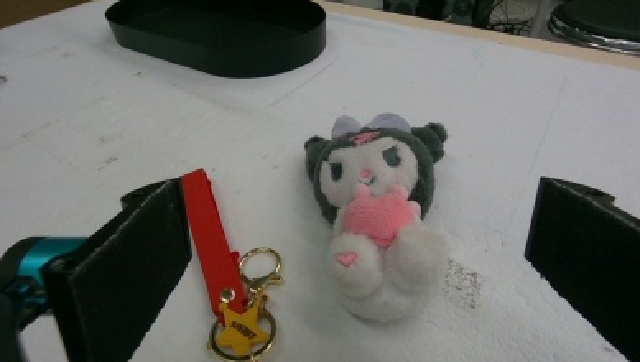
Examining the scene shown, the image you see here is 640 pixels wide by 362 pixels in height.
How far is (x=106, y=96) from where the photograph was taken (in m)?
0.34

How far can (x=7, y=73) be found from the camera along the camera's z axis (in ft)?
1.29

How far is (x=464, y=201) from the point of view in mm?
222

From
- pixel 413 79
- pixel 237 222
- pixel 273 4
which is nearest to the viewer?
pixel 237 222

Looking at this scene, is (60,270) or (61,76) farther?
(61,76)

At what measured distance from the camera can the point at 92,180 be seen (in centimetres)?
25.1

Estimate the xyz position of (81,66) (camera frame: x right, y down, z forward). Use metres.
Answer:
(-0.267, -0.128, 0.394)

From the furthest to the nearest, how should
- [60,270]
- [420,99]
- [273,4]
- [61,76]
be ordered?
[273,4] > [61,76] > [420,99] > [60,270]

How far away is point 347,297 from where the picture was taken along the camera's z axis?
0.481 ft

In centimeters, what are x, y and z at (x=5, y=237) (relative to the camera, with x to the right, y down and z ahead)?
(-19.3, 3.5, 21.7)

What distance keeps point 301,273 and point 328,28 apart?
0.34 meters

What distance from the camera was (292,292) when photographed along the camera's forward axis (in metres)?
0.18

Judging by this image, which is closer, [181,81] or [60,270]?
[60,270]

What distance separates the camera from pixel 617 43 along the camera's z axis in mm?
759

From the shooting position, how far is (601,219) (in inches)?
2.87

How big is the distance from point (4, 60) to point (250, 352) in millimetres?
488

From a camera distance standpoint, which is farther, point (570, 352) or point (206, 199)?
point (206, 199)

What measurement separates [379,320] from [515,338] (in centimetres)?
6.4

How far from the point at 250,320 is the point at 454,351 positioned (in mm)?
93

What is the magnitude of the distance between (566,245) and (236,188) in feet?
0.63

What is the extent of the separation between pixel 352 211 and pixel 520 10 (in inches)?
82.21

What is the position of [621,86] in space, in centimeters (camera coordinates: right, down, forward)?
(26.0, -8.2, 30.6)

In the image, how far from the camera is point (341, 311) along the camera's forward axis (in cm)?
17.4
